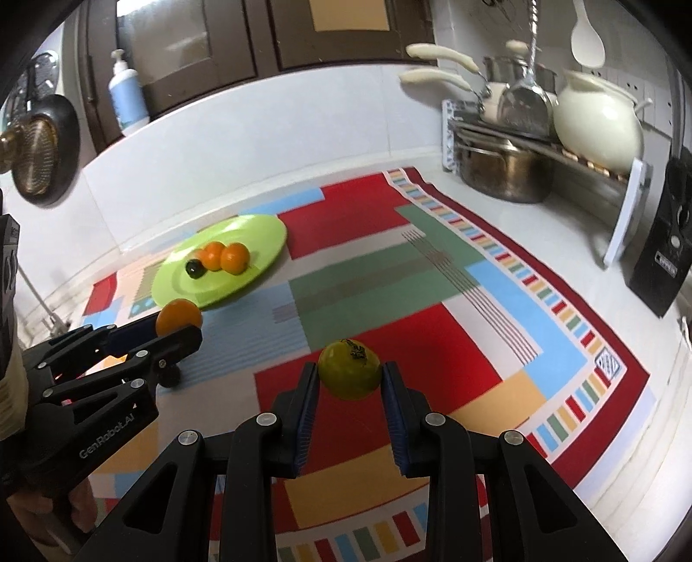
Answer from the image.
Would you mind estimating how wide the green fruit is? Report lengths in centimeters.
2.6 centimeters

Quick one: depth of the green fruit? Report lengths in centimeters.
10.9 centimeters, roughly.

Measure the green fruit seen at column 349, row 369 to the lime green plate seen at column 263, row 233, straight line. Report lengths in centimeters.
Around 32.0 centimeters, point to point.

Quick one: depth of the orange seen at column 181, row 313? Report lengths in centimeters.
The camera is 14.5 centimeters from the orange seen at column 181, row 313.

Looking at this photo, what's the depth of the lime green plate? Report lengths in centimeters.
It's roughly 37.4 centimeters from the lens.

